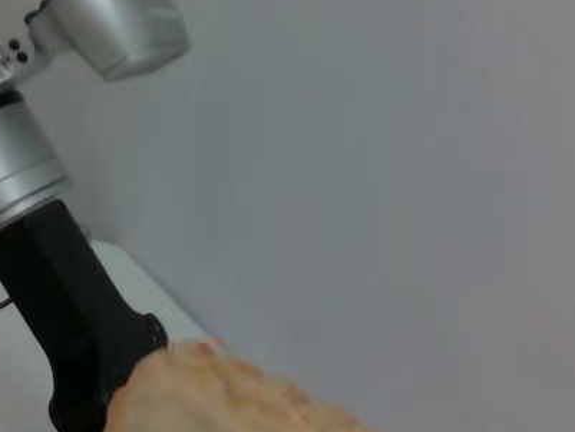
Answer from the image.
<question>In this image, which is closer: pixel (524, 200) or pixel (300, 280)?
[A] pixel (300, 280)
[B] pixel (524, 200)</question>
<answer>[B]</answer>
<question>Which sits closer to the camera, pixel (478, 10) or pixel (56, 294), in this frame?
[A] pixel (478, 10)
[B] pixel (56, 294)</question>
<answer>[B]</answer>
<question>How far away from the viewer does pixel (349, 325) sit?
[A] 60.9 centimeters
[B] 133.1 centimeters</question>
<answer>[A]</answer>
<question>How far off is pixel (462, 99) from pixel (265, 95)?
[A] 16.7 centimeters
[B] 28.2 centimeters</question>
<answer>[A]</answer>
<question>i need the depth for pixel (265, 95)
[A] 109.4 centimeters
[B] 63.6 centimeters
[C] 188.2 centimeters</question>
<answer>[B]</answer>
<question>depth from camera for pixel (462, 99)
[A] 143.0 centimeters
[B] 52.1 centimeters
[C] 86.3 centimeters
[D] 31.4 centimeters</question>
<answer>[B]</answer>
<question>what is distance between pixel (300, 280) and pixel (56, 294)
[A] 13.7 centimeters
[B] 124.9 centimeters
[C] 28.6 centimeters
[D] 59.8 centimeters</question>
<answer>[C]</answer>
